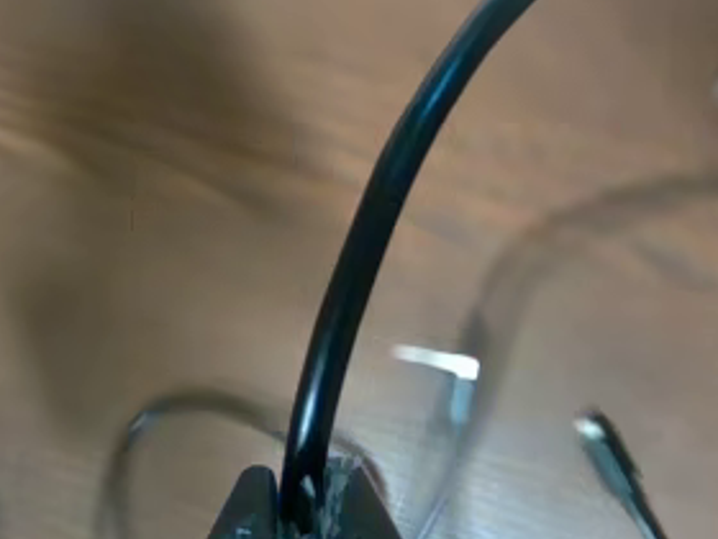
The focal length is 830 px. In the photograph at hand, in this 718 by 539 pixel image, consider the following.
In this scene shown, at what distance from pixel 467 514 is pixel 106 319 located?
183mm

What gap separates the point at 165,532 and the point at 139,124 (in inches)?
7.42

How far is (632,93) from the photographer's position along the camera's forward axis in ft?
1.098

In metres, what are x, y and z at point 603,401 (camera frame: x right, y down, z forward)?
(0.091, 0.050, 0.324)

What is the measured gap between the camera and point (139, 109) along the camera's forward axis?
39.2 cm

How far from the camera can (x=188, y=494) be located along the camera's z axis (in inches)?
14.26

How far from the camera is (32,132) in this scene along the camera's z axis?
0.406 m

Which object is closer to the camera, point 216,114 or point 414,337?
point 414,337

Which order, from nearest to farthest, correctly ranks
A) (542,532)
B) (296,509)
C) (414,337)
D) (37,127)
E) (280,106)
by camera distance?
(296,509)
(542,532)
(414,337)
(280,106)
(37,127)

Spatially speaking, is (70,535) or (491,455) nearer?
(491,455)

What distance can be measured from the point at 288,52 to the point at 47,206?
0.141 metres

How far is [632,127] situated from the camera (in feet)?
1.093

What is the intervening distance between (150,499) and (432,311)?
0.151m

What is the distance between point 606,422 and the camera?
0.323m

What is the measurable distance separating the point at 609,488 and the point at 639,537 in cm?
2.0

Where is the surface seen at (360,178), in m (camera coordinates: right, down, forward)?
(0.000, -0.039, 0.358)

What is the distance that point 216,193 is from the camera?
14.78 inches

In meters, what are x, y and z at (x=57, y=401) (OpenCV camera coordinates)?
(-0.143, 0.063, 0.384)

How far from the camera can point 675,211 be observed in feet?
1.067

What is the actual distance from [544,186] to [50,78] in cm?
24.8

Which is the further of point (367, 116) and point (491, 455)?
point (367, 116)

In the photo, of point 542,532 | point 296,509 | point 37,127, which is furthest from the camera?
point 37,127

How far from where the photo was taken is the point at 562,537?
32.2 cm
